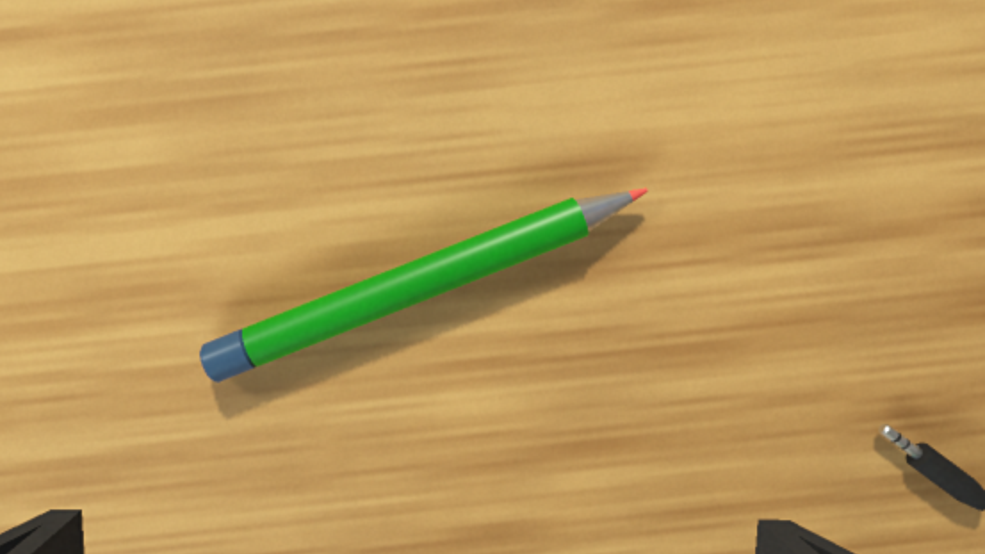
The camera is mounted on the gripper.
The gripper is lined up with point 864,125 once it moves 13 cm to the right and 5 cm up.
The fingertips would draw level with the plug at 937,469 after a forward move of 12 cm.
The straight-line distance between the gripper tips and the marker at 408,284 is 11 cm.
Compared with the jaws, the plug at 937,469 is off to the right.
Straight-line range from the fingertips to point 893,339: 19 cm.
